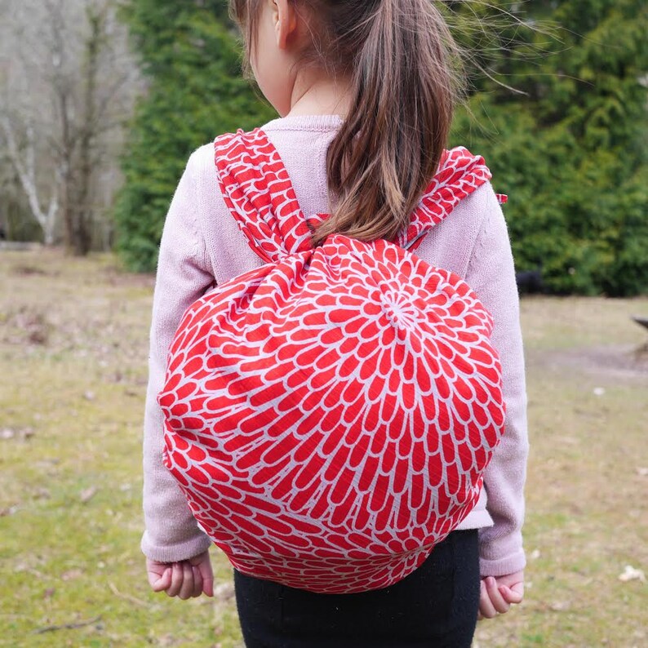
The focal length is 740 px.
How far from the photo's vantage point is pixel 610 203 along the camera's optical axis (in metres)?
15.1

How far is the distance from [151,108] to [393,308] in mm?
14790

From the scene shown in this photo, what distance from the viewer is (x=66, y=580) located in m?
3.33

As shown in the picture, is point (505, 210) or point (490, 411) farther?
point (505, 210)

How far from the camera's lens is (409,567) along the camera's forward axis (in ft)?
3.92

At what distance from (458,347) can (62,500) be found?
11.8ft

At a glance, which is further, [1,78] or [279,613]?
[1,78]

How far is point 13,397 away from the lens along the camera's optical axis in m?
5.93

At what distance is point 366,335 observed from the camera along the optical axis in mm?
1034

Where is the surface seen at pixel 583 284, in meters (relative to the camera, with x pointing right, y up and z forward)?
(5.32, 0.81, 15.30)

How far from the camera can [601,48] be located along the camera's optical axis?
14.2 meters

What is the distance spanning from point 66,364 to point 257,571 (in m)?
6.47

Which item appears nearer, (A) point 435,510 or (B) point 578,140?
(A) point 435,510

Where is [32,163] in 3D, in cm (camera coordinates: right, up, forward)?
(-1120, 616, 2861)

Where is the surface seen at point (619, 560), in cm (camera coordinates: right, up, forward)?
(149, -120, 377)

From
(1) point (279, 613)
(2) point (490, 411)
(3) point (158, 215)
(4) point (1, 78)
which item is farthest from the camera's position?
(4) point (1, 78)

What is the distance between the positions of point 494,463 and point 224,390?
23.1 inches

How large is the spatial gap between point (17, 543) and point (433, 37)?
3.28 meters

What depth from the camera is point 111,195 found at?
28672 millimetres

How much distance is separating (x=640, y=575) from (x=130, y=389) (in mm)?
4318

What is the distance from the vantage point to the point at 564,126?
14.9 m

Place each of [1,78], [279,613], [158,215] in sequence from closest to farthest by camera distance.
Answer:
[279,613] → [158,215] → [1,78]

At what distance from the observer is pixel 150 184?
579 inches
